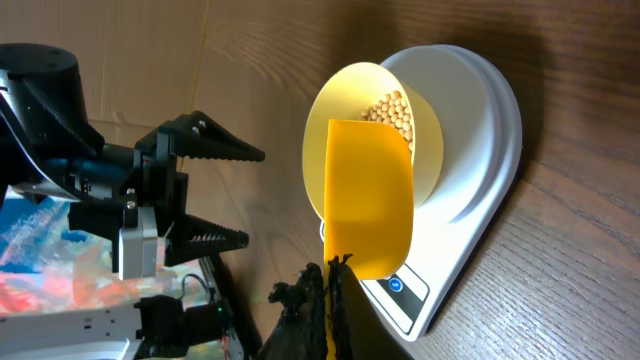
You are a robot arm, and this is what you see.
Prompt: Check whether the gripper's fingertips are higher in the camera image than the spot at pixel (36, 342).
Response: yep

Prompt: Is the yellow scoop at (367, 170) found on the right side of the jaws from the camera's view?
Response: yep

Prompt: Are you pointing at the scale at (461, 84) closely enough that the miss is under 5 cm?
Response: nope

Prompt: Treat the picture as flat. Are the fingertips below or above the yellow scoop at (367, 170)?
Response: below

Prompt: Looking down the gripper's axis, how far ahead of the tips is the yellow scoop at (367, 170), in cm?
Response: 3.5 cm

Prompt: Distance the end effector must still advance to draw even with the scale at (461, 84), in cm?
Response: 14.4 cm

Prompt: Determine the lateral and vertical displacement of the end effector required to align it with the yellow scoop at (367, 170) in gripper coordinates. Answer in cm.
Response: 1.8 cm right and 2.5 cm up

